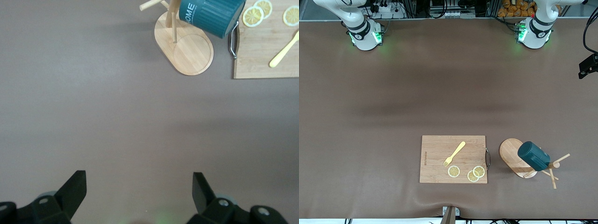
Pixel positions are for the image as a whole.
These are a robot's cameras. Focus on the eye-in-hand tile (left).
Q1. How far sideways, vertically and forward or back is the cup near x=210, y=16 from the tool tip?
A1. 11.6cm right / 22.2cm up / 17.6cm forward.

